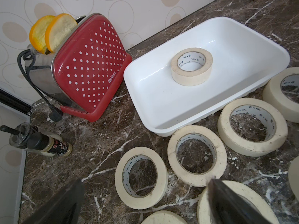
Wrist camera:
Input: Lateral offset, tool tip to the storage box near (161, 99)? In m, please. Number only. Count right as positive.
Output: +0.050
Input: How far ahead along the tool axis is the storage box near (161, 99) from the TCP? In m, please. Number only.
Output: 0.304
